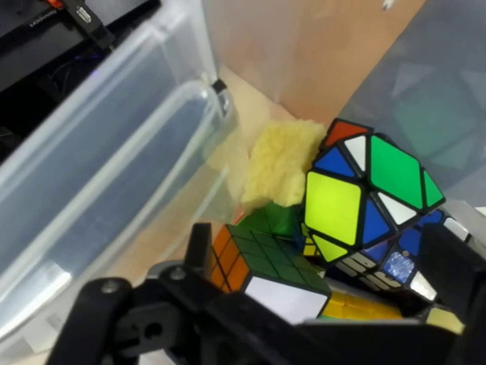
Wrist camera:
the faceted puzzle cube near 371,189, width
[cm] 6.8 cm
camera to the faceted puzzle cube near 371,189 distance pls
[cm] 19.0 cm
